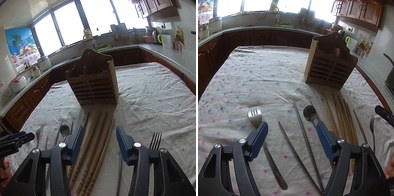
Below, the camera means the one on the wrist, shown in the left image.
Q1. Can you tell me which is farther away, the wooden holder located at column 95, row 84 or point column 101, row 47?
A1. point column 101, row 47

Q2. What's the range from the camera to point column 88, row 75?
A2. 262 millimetres

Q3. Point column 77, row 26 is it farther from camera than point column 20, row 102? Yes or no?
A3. yes

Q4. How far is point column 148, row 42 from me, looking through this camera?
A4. 1203 millimetres

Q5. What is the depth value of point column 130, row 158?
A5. 64 millimetres

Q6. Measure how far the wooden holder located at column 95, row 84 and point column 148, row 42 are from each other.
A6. 1555 millimetres

